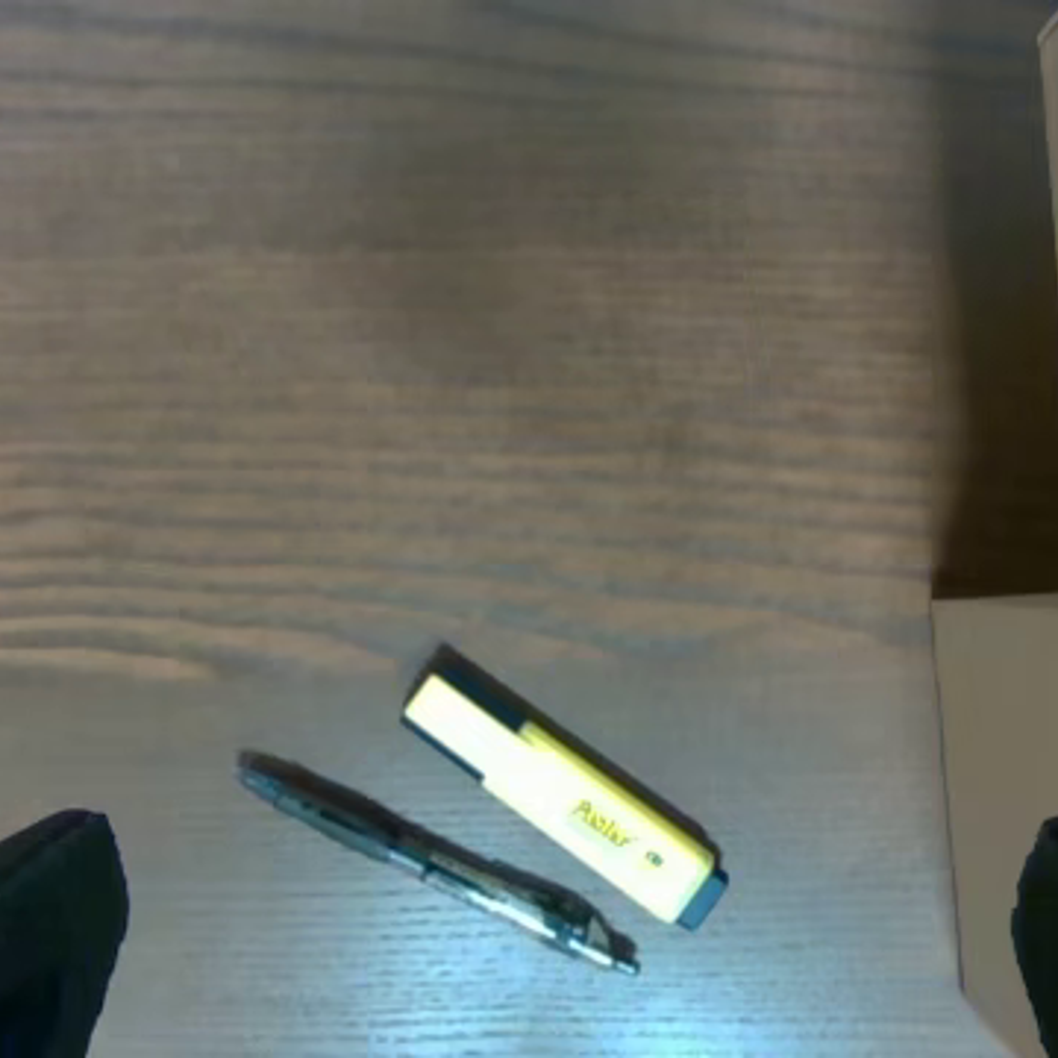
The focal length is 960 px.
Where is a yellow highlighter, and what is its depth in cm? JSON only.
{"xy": [468, 715], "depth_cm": 30.0}
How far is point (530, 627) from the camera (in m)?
0.318
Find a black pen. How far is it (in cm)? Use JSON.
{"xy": [486, 883], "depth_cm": 30.6}
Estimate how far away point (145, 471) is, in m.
0.317
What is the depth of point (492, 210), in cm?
32.6
